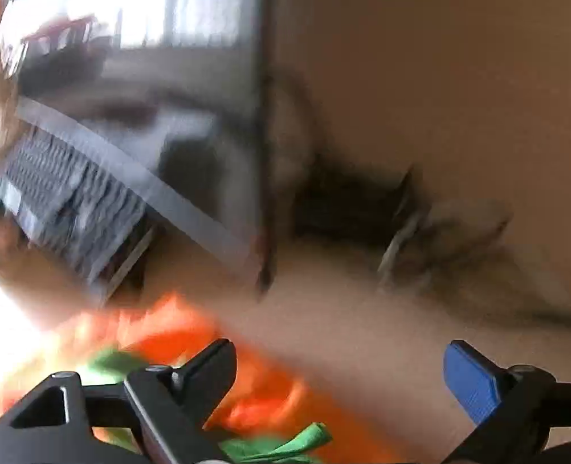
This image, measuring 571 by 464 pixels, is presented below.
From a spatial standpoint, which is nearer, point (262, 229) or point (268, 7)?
point (268, 7)

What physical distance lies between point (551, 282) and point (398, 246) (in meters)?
0.150

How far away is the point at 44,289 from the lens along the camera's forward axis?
46.0cm

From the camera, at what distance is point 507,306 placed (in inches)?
13.50

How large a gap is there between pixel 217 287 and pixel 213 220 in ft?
0.437

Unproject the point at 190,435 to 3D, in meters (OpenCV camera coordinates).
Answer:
(-0.018, 0.036, 0.068)

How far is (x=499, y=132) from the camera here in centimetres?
31.2

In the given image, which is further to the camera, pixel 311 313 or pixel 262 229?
pixel 311 313

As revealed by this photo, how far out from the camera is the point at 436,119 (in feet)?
1.154

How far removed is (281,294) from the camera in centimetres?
40.0

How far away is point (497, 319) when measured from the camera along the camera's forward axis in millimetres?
335

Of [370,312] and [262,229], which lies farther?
[370,312]

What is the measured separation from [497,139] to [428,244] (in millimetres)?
118

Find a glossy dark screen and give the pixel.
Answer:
[172,49]

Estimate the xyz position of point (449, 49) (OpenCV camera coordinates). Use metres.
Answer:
(0.131, -0.153, 0.308)

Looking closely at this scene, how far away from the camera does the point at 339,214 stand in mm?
437

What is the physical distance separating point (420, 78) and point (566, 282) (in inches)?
8.88

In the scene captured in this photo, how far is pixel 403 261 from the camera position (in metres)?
0.393
